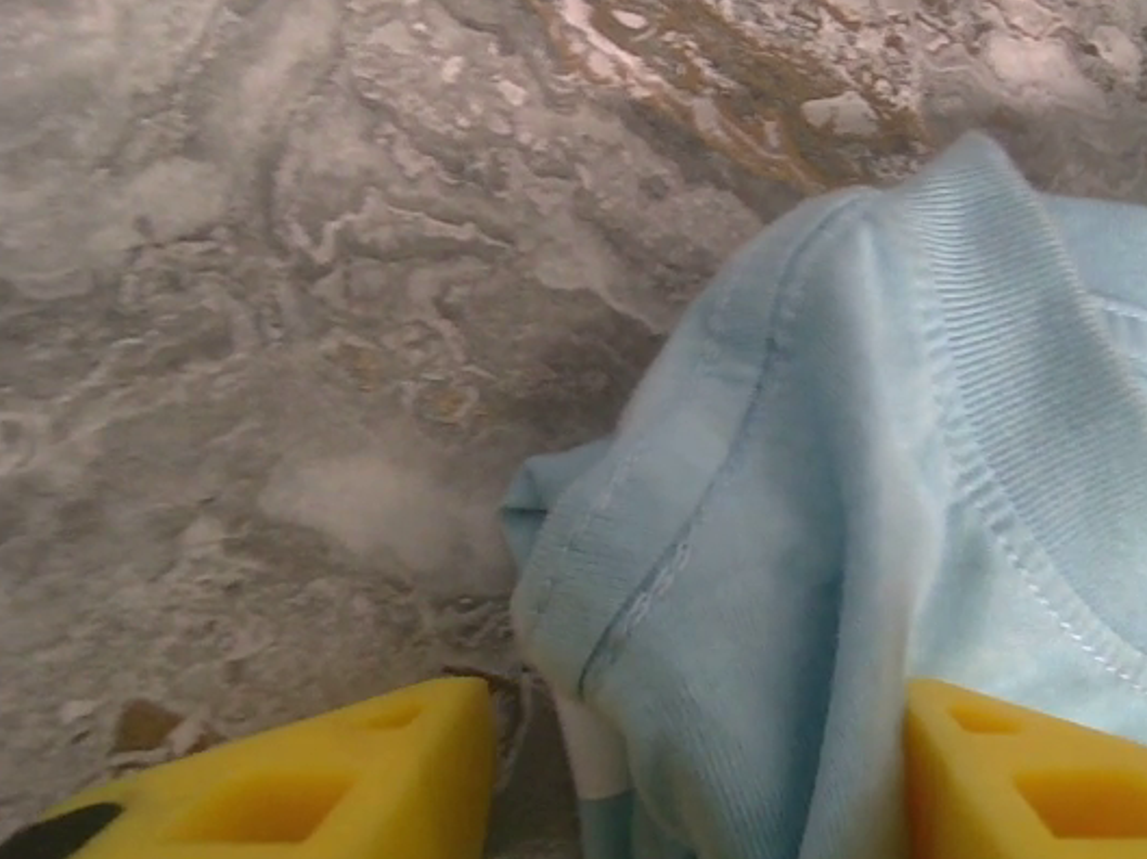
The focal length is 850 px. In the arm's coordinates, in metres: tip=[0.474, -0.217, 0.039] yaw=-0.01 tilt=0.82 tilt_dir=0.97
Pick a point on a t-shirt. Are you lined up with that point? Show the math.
T-shirt: pixel (1009, 495)
Where the gripper would land if it went straight down: (683, 727)
Error right in the picture ≈ 0.029 m
Error up in the picture ≈ 0.024 m
Picture right, in the arm's axes = (cos(yaw), sin(yaw)) = (cos(-0.01), sin(-0.01)) = (1.000, -0.010)
Picture up, in the arm's axes = (-sin(yaw), cos(yaw)) = (0.010, 1.000)
Move = error right × picture right + error up × picture up = 0.029 × (1.000, -0.010) + 0.024 × (0.010, 1.000) = (0.029, 0.024) m
Target = tip + move = (0.474, -0.217) + (0.029, 0.024) = (0.503, -0.193) m
Distance to move = √(0.029² + 0.024²) = 0.038 m
Lined up (within 0.02 m)? 0.038 ≥ 0.02, so no
